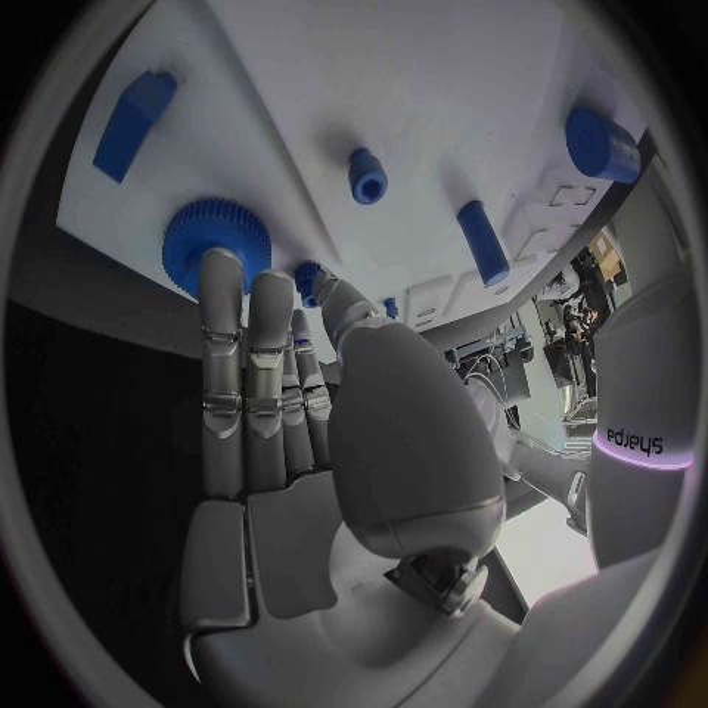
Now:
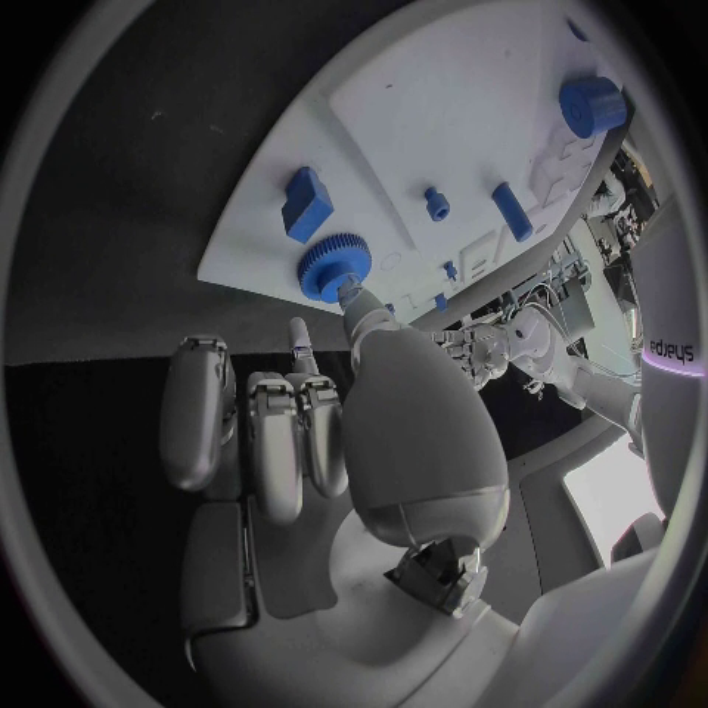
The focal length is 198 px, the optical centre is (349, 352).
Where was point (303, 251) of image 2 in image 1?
[171, 210]
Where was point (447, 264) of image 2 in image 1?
[388, 301]
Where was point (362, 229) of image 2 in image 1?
[254, 198]
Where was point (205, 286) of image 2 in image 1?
[69, 234]
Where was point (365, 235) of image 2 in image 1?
[260, 211]
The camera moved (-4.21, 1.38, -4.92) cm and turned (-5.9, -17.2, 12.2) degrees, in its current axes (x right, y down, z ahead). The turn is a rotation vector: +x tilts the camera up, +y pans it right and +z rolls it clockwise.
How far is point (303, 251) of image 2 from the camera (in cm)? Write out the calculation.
Match in image 1: (171, 210)
Lens distortion: too large to triangulate
Depth ≈ 12.9 cm
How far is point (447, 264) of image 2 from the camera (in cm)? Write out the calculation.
Match in image 1: (388, 301)
Lens distortion: too large to triangulate
Depth ≈ 22.8 cm
